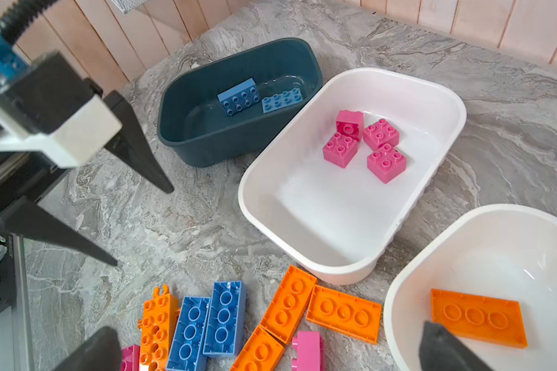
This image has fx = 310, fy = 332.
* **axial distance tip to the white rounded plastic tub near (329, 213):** 9 in.
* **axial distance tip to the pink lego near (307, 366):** 4 in.
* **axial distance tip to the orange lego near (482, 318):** 4 in.
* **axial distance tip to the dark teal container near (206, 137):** 12 in.
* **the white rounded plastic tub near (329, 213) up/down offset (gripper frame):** Down: 5 in.
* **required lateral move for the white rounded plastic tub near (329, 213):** Right.
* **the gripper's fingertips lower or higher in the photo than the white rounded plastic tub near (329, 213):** Lower.
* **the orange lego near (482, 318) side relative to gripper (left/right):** Right.
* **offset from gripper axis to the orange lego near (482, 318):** Right: 7 in, down: 5 in.
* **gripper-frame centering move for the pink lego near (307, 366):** Right: 1 in, down: 6 in.
